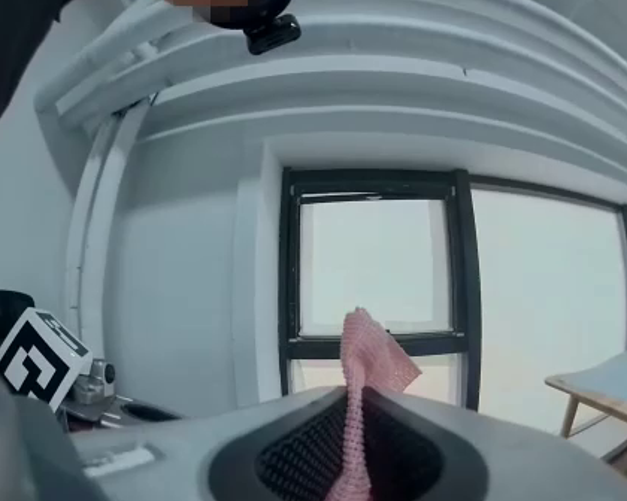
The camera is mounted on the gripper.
### Next, the distance between the point at x=503, y=318 and the cloth at x=357, y=400. Report lengths in m.
1.320 m

### What is the depth value of the point at x=435, y=366? Report lengths in m.
0.934 m

### Which of the cloth at x=357, y=400 and the point at x=512, y=182 is at the front, depth-wise?
the cloth at x=357, y=400

### What's the z-distance of the point at x=257, y=331 from the camera? Report lengths in m.
0.776 m

### distance camera the point at x=197, y=388
Report lengths in m.
0.761 m

### depth of the point at x=503, y=318
Report lengths in m.
0.908 m

